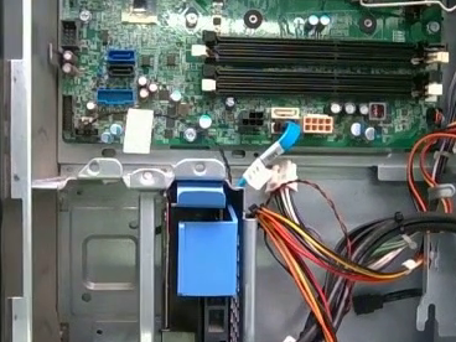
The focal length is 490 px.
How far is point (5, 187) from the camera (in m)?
0.15
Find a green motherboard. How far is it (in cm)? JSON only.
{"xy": [211, 9], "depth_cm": 30.7}
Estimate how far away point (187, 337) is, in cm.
17.6
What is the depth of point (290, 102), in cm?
31.0
